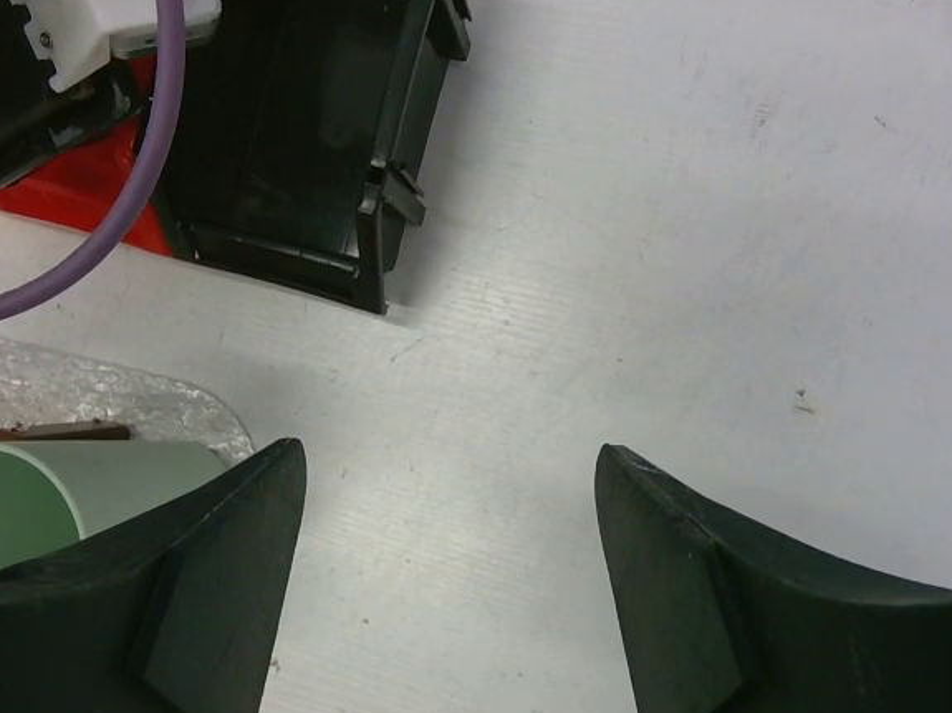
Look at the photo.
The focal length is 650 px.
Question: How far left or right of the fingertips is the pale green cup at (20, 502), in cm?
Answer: I'd say 19.9 centimeters left.

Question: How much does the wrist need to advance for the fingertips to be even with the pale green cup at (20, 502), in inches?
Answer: Roughly 2.6 inches.

